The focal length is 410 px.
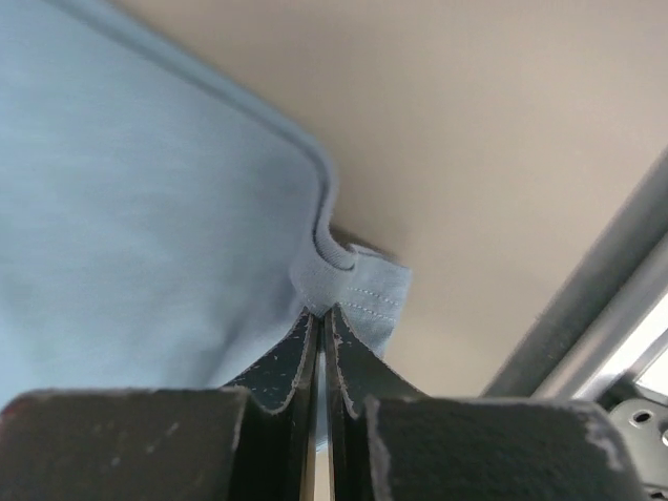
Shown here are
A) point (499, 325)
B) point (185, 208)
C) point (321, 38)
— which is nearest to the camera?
point (321, 38)

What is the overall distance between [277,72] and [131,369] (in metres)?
0.147

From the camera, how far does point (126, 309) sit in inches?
6.97

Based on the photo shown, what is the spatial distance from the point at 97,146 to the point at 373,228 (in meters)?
0.107

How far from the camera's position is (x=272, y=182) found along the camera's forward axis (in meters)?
0.154

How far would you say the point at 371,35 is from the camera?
0.445 ft

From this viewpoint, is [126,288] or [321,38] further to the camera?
[126,288]

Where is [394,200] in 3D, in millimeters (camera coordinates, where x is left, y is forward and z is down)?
(-23, 159, -19)

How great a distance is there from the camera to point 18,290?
17.3cm

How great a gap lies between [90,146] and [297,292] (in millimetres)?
93

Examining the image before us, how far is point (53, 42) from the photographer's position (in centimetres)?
13.6

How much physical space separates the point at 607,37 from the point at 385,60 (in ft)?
0.239

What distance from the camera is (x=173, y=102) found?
5.61 inches

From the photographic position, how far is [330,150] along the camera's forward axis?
0.152 meters

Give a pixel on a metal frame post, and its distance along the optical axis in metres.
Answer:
(596, 292), 0.175 metres

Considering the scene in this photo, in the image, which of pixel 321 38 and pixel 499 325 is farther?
pixel 499 325

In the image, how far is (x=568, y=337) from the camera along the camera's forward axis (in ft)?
0.606

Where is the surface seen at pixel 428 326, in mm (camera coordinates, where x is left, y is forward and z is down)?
(-42, 183, 34)
